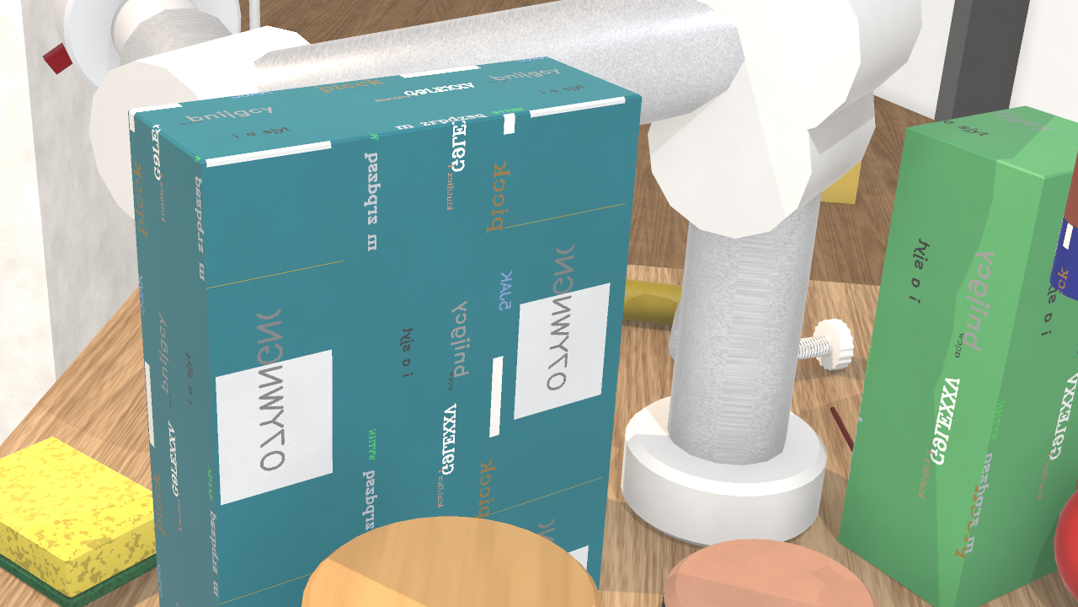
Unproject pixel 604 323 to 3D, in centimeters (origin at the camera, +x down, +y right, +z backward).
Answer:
(0.7, 2.3, -49.7)

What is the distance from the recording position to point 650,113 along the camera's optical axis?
58.3 centimetres

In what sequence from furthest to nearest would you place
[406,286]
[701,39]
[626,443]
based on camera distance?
[626,443]
[701,39]
[406,286]

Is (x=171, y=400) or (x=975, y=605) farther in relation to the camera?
(x=975, y=605)

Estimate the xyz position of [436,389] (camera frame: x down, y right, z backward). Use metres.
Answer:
(0.028, -0.033, -0.464)

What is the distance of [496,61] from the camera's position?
0.569 m

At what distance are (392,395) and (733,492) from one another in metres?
0.230

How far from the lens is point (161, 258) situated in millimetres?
426

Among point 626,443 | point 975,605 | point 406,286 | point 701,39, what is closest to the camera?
point 406,286

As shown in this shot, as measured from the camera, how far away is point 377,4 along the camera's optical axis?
4.759m

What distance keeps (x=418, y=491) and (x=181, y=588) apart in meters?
0.084

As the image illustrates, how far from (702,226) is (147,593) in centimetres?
27.6

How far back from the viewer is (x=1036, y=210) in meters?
0.536

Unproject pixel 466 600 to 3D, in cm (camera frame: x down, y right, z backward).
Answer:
(8.1, -2.0, -39.3)

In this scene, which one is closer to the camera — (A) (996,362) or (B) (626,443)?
(A) (996,362)

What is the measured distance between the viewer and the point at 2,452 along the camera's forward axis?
692mm

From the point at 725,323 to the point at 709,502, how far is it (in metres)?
0.081

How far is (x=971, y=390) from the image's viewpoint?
57.8cm

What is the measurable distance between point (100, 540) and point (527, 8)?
0.277 metres

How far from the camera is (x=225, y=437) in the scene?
42.3 centimetres

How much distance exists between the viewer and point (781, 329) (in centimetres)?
62.7

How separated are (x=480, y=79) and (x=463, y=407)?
0.355 feet
